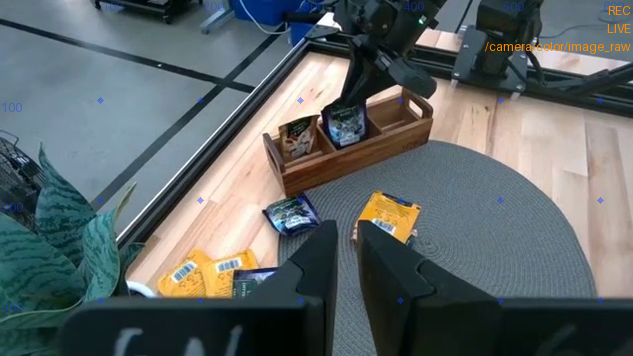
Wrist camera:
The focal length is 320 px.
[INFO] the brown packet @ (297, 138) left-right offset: Left 4.3 cm.
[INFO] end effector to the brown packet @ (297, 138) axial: 35.6 cm.
